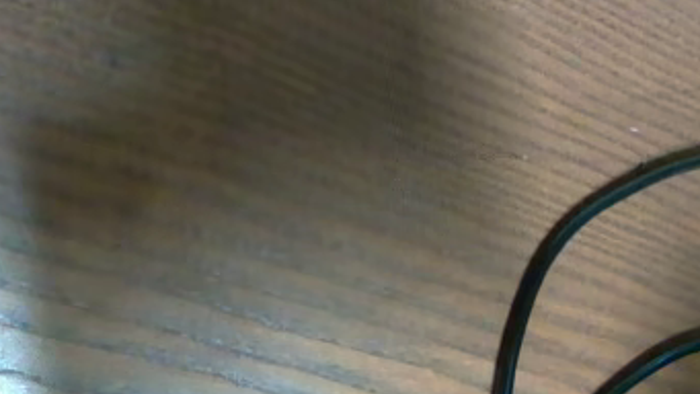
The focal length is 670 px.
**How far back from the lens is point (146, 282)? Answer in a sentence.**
I'd estimate 14.6 centimeters.

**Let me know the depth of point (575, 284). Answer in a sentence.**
It's about 18.0 centimeters away.

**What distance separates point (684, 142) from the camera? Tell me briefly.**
Close to 19.0 centimeters.

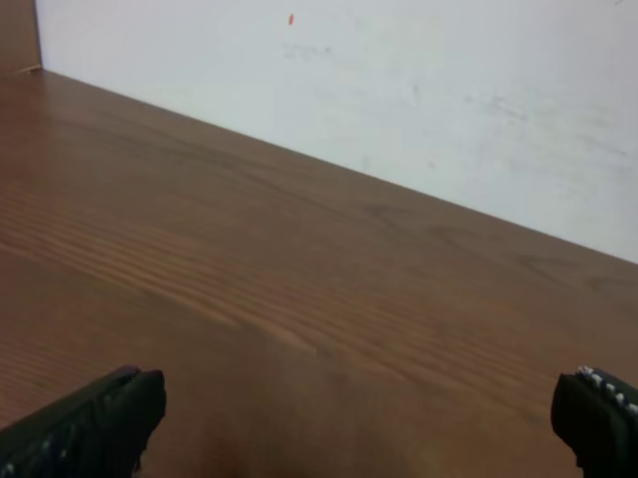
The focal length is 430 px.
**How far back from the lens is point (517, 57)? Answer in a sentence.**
I'd estimate 50.4 centimeters.

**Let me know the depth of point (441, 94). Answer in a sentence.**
It's about 54.8 centimeters away.

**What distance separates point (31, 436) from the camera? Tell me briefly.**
Close to 6.8 centimeters.

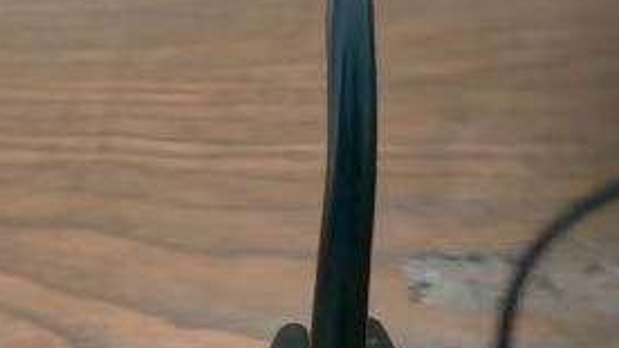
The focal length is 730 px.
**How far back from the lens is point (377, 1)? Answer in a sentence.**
I'd estimate 26.9 centimeters.

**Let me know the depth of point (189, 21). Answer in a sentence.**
It's about 29.7 centimeters away.

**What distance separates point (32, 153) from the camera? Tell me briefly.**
Close to 30.8 centimeters.

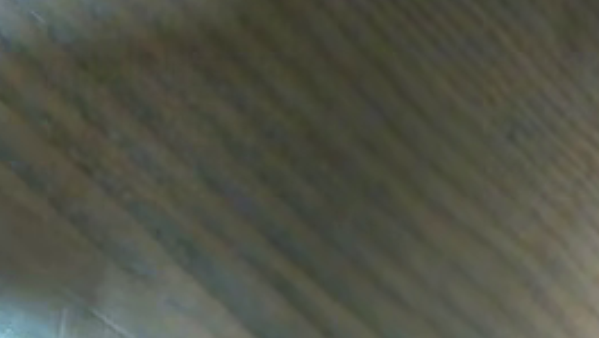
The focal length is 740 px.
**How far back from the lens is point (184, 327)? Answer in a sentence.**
I'd estimate 14.8 centimeters.

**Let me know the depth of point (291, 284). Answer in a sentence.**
It's about 15.1 centimeters away.

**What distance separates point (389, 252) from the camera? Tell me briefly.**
Close to 15.5 centimeters.

